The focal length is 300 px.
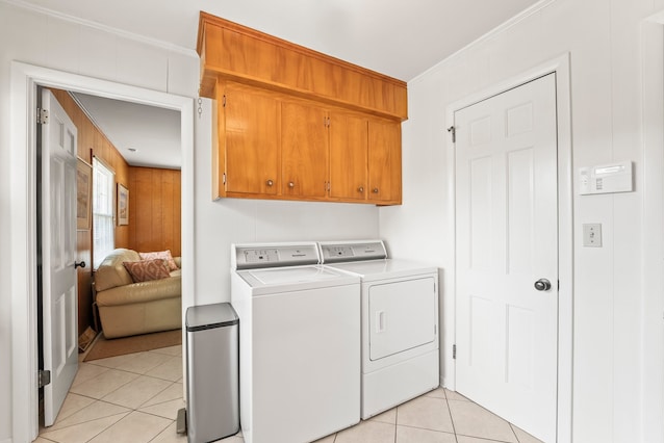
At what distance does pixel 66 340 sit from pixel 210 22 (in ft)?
7.69

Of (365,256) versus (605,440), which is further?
(365,256)

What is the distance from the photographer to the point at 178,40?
1941mm

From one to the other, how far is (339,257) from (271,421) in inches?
48.7

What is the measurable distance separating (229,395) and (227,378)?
106mm

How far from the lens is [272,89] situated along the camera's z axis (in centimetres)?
203

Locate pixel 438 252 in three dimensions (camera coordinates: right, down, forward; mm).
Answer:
(816, 235, 2292)

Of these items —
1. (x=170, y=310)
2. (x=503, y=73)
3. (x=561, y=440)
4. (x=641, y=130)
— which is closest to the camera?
(x=641, y=130)

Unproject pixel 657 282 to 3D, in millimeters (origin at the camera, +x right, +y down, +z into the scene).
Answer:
(1370, 256, 1262)

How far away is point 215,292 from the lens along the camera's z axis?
2.13m

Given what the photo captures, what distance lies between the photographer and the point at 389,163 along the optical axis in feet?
8.49

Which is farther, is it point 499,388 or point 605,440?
point 499,388

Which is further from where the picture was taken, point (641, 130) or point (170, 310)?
point (170, 310)

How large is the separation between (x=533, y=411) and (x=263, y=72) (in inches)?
102

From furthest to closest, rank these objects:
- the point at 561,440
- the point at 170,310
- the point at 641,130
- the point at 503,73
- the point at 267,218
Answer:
the point at 170,310
the point at 267,218
the point at 503,73
the point at 561,440
the point at 641,130

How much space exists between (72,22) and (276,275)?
6.25ft

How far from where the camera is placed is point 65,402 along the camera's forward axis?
2055 millimetres

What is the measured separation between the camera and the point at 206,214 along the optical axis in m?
2.12

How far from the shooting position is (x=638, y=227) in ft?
4.29

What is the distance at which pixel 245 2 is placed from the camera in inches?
63.5

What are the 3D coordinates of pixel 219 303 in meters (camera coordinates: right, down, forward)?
(-0.80, 0.58, 2.13)

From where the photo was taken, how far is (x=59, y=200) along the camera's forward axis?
2.02 m

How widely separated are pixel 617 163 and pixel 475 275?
971 millimetres
